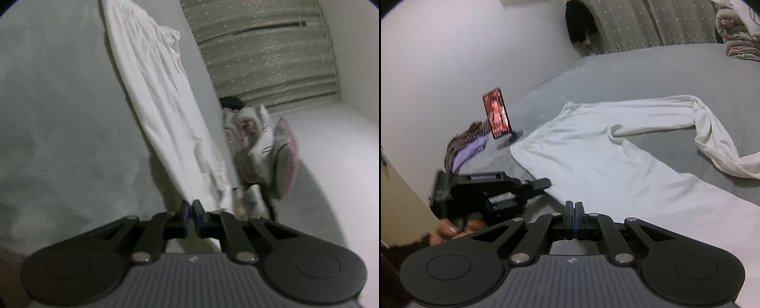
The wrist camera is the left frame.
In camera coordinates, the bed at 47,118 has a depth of 0.06 m.
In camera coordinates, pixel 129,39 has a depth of 0.14 m.
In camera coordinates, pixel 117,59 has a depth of 0.12 m.
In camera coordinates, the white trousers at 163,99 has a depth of 0.19 m.
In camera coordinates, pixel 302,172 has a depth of 1.34 m.
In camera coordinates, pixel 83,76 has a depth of 0.08 m.
